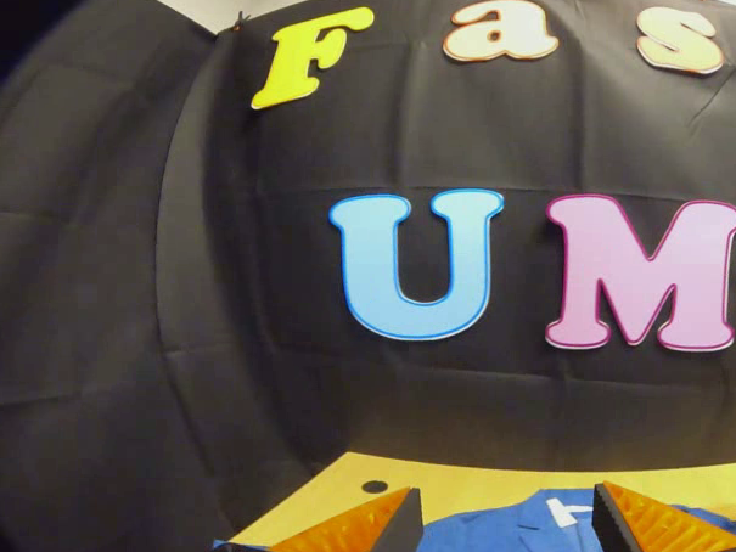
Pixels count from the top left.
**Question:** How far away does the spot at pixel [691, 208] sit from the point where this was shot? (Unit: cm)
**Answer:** About 48.6 centimetres

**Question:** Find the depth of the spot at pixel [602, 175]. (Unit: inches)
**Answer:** About 22.0 inches

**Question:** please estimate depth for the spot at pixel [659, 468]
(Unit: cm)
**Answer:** About 53.2 centimetres

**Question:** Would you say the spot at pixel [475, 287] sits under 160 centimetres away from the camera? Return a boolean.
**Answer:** True

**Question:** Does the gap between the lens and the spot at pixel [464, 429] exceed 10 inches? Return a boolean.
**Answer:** True

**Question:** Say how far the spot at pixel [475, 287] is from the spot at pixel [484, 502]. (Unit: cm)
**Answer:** About 46.3 centimetres

